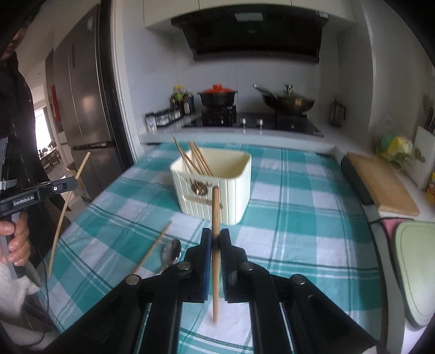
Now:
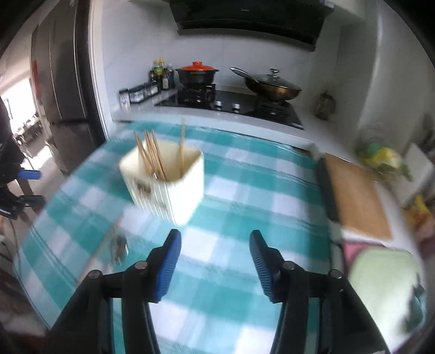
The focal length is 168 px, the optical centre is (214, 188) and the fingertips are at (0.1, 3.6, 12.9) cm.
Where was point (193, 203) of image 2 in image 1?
[244, 204]
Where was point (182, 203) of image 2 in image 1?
[238, 200]
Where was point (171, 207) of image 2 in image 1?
[228, 205]
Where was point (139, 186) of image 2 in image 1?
[194, 188]
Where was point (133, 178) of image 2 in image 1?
[187, 180]
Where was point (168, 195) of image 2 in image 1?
[227, 192]
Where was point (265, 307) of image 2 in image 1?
[329, 290]
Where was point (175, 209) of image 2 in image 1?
[231, 208]
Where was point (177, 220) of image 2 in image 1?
[230, 219]
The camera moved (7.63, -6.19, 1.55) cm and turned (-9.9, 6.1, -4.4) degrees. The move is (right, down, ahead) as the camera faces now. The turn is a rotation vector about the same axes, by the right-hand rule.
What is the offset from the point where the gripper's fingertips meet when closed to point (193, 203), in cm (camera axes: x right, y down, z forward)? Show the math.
Same point in image 1: (244, 204)
Lens distortion: small
Corrected for the turn = (244, 204) rotated by (9.9, -6.1, 4.4) degrees = (226, 176)
Disparity in x = 226 - 193 = 33 px
Pixels from centre = 226 - 214 = 12 px
Depth = (focal length * move right - pixels from centre * move ahead) / disparity = (168 * 7.63 - 12 * 1.55) / 33 = (1281.84 - 18.6) / 33 = 1263.24 / 33 = 38.3 cm
Right of the camera = (x - centre x) * depth / focal length = (193 - 214) * 38.3 / 168 = -4.8 cm
Down from the camera = (y - centre y) * depth / focal length = (203 - 188) * 38.3 / 168 = 3.4 cm
Offset = (right, down, depth) - fingertips = (-4.8, 3.4, 38.3) - (0.1, 3.6, 12.9) = (-4.9, -0.2, 25.4) cm
If I closed now, would that point be between the fingertips? no
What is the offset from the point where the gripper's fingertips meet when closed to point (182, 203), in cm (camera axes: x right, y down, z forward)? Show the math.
Same point in image 1: (238, 200)
Lens distortion: small
Corrected for the turn = (238, 200) rotated by (9.9, -6.1, 4.4) degrees = (220, 172)
Disparity in x = 220 - 182 = 38 px
Pixels from centre = 220 - 214 = 6 px
Depth = (focal length * move right - pixels from centre * move ahead) / disparity = (168 * 7.63 - 6 * 1.55) / 38 = (1281.84 - 9.3) / 38 = 1272.54 / 38 = 33.5 cm
Right of the camera: about -6.5 cm
Down from the camera: about 3.1 cm
Offset = (right, down, depth) - fingertips = (-6.5, 3.1, 33.5) - (0.1, 3.6, 12.9) = (-6.6, -0.5, 20.6) cm
If I closed now, would that point be between the fingertips? no
